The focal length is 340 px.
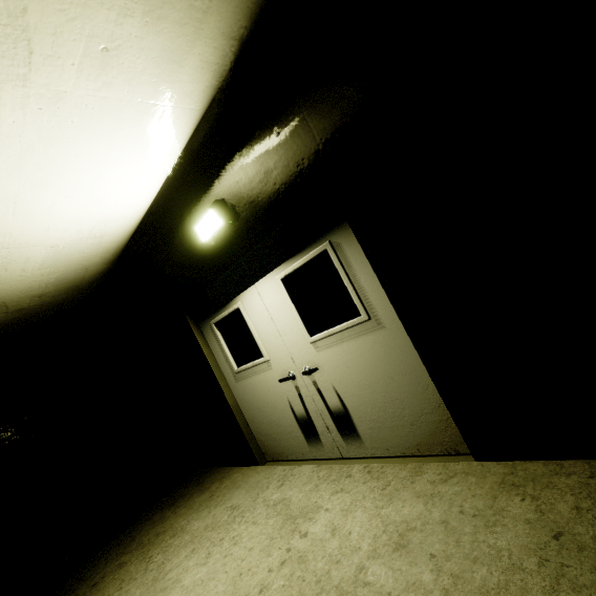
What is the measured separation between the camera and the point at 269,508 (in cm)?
347

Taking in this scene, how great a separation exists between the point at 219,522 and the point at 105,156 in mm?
3808

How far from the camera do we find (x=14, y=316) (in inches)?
192

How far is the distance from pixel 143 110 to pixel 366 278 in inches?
84.7

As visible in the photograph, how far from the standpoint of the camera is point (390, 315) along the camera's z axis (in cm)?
281

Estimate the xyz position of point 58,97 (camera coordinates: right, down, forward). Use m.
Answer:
(-1.47, -1.24, 2.05)

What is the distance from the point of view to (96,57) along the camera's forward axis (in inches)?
75.8

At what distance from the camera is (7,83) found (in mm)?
1830

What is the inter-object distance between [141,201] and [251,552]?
355 centimetres

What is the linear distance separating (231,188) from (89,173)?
123 centimetres

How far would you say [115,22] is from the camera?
70.9 inches

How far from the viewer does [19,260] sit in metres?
3.56

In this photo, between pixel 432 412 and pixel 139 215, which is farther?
pixel 139 215

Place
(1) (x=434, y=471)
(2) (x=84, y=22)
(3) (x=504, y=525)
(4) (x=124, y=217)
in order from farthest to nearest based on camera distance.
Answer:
(4) (x=124, y=217) → (1) (x=434, y=471) → (3) (x=504, y=525) → (2) (x=84, y=22)

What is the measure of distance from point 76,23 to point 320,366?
3118mm

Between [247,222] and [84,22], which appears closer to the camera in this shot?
[84,22]

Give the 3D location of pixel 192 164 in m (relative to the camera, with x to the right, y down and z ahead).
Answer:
(-1.08, -1.38, 3.43)

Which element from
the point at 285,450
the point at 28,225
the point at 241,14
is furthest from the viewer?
the point at 285,450

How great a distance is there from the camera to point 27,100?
197cm

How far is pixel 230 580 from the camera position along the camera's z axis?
2.70 meters

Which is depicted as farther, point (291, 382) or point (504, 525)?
point (291, 382)

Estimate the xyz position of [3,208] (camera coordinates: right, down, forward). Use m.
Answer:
(-2.39, -0.73, 2.72)

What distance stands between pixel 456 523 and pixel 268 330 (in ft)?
8.01
